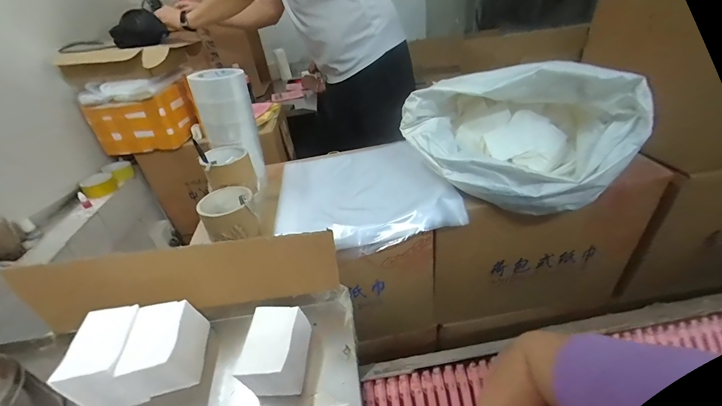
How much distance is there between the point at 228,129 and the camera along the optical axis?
71.0 cm

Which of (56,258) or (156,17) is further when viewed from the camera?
(156,17)

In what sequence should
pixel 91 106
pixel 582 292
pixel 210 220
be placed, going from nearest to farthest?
pixel 210 220 < pixel 582 292 < pixel 91 106

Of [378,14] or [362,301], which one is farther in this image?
[378,14]

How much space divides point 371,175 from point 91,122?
0.956 metres

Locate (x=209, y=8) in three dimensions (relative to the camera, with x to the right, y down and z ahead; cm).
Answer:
(-51.1, -65.9, 107.5)

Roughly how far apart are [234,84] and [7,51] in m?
0.738

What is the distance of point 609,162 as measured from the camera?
1.644 ft

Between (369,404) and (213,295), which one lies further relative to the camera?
(213,295)

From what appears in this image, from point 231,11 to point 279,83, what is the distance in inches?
41.96

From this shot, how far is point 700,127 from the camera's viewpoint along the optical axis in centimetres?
58.3

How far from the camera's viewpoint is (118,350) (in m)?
0.417

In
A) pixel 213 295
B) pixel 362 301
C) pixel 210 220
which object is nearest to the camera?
pixel 213 295

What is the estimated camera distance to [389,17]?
113.0 cm

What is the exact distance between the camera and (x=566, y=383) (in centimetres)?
33.3

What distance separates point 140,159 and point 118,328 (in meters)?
0.876

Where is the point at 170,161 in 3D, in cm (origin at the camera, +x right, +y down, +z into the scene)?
(-68.2, -14.7, 113.5)

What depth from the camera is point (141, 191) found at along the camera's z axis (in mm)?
1193

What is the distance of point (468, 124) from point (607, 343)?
49.1 centimetres

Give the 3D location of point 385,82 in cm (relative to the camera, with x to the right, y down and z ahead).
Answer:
(9.1, -43.7, 115.5)

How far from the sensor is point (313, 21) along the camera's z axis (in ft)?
3.852

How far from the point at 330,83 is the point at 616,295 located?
1251mm

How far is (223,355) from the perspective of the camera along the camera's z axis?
1.653ft
